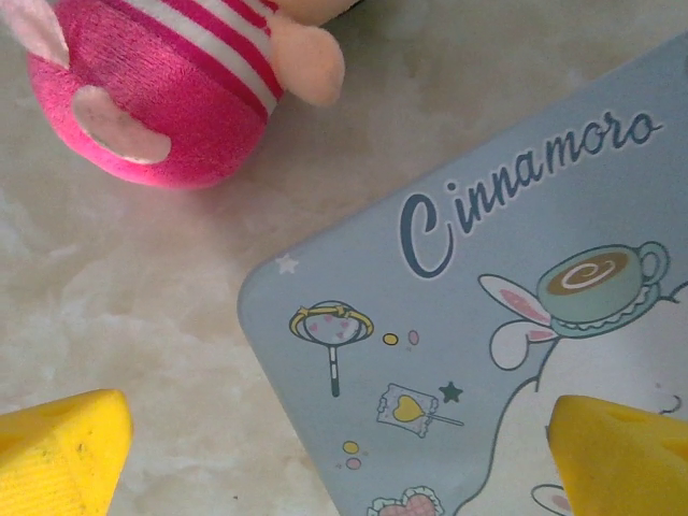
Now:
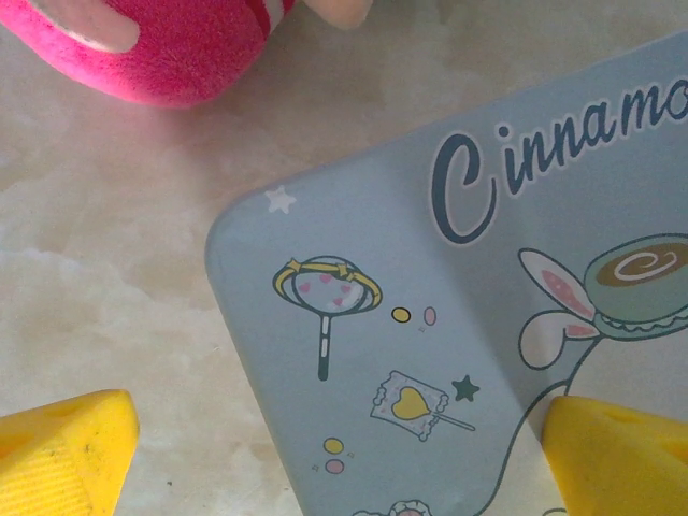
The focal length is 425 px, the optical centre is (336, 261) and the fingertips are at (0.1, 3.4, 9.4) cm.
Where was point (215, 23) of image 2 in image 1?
[224, 123]
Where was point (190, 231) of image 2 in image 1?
[227, 283]
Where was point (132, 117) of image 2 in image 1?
[171, 198]
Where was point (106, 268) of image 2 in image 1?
[165, 321]
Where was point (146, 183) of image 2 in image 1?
[188, 248]
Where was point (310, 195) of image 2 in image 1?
[308, 257]
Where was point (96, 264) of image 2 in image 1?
[157, 320]
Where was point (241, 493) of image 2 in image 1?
[296, 501]
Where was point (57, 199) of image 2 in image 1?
[120, 272]
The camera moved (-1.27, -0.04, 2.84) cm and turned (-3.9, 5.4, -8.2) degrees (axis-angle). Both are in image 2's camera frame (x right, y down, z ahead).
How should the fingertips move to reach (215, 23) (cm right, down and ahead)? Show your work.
In image 1: (224, 123)
Lens distortion: small
With the camera's turn undone = (224, 123) rotated by (3.9, -5.4, 8.2) degrees = (201, 67)
Shift in y = 67 - 23 = 44 px
Pixels from centre = 67 - 261 = -194 px
Depth = (focal length × move down - pixels from centre × move ahead) / shift = (425 × (-0.04) - (-194) × 2.84) / 44 = (-17 - (-550.96)) / 44 = 533.96 / 44 = 12.1 cm
Right of the camera = (x - centre x) × depth / focal length = (215 - 336) × 12.1 / 425 = -3.4 cm
Down from the camera = (y - centre y) × depth / focal length = (23 - 261) × 12.1 / 425 = -6.8 cm
From the fingertips = (right, down, depth) - fingertips = (-3.4, -6.8, 12.1) - (0.1, 3.4, 9.4) = (-3.5, -10.2, 2.7) cm
Would the fingertips close on that exact spot? no
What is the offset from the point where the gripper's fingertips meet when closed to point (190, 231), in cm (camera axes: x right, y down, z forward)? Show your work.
In image 1: (227, 283)
Lens distortion: small
With the camera's turn undone = (227, 283) rotated by (3.9, -5.4, 8.2) degrees = (183, 235)
Shift in x = 183 - 190 = -7 px, too small to triangulate
Estimated depth ≈ 16.0 cm
Right of the camera = (x - centre x) × depth / focal length = (190 - 336) × 16.0 / 425 = -5.5 cm
Down from the camera = (y - centre y) × depth / focal length = (231 - 261) × 16.0 / 425 = -1.1 cm
From the fingertips = (right, down, depth) - fingertips = (-5.5, -1.1, 16.0) - (0.1, 3.4, 9.4) = (-5.6, -4.5, 6.6) cm
Would the fingertips close on that exact spot? no
